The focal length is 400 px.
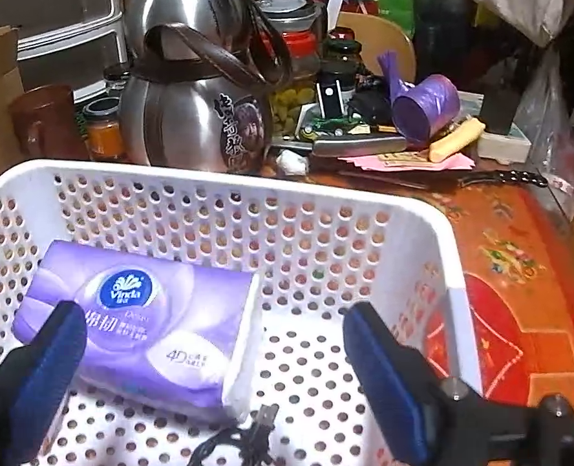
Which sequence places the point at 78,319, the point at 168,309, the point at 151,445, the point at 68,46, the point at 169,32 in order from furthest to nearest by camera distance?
the point at 68,46, the point at 169,32, the point at 151,445, the point at 168,309, the point at 78,319

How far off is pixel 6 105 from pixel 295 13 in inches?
15.27

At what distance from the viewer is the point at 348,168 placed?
46.8 cm

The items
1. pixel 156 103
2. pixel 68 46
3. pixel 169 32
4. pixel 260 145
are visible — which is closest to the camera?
pixel 169 32

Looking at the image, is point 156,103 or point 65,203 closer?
point 65,203

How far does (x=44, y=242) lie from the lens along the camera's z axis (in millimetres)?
278

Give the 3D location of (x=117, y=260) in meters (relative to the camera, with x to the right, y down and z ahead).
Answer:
(-0.089, 0.016, 0.197)

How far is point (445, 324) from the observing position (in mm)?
175

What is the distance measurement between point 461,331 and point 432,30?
3.176ft

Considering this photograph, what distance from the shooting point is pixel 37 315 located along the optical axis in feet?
0.571

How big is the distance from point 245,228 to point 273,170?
21.7 centimetres

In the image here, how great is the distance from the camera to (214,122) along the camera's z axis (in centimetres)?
34.0

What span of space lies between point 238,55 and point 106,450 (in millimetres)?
317

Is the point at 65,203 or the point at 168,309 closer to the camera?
the point at 168,309

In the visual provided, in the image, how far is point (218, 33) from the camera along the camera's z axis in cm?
30.5

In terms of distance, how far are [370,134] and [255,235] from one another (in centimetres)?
28.3

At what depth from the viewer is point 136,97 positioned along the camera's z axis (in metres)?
0.353

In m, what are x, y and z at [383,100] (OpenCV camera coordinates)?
(0.135, -0.174, 0.506)

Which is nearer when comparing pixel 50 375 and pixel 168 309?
pixel 50 375

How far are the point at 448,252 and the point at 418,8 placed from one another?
36.20 inches

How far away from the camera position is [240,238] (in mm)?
268

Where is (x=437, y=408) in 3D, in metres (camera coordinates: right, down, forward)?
(0.034, 0.038, 0.077)

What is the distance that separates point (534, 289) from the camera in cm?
34.7
